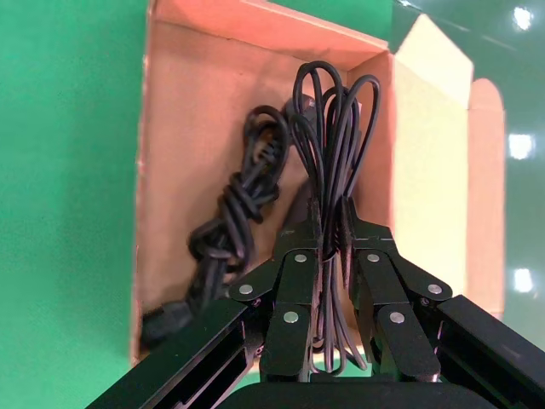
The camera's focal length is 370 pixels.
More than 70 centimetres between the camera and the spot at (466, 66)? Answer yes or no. no
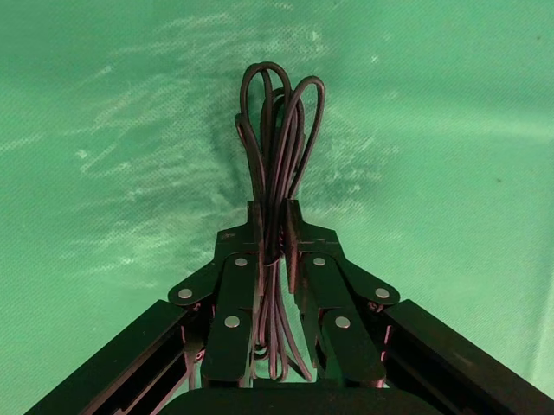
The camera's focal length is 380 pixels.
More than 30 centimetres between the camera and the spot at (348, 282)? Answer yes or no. no
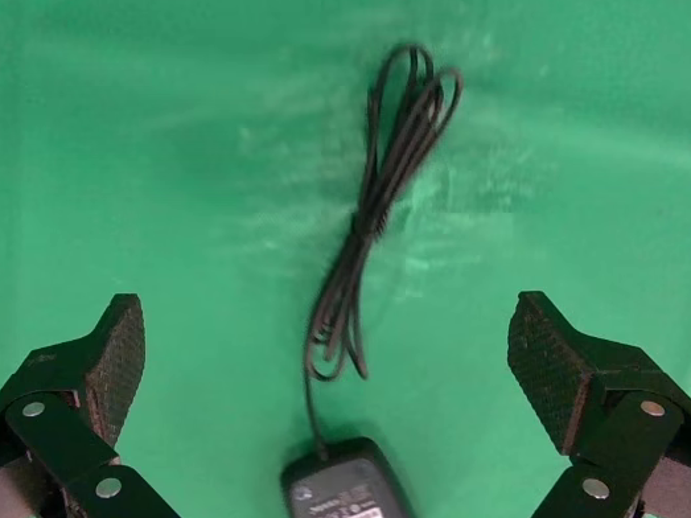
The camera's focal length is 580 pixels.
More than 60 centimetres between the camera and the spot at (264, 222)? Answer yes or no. no
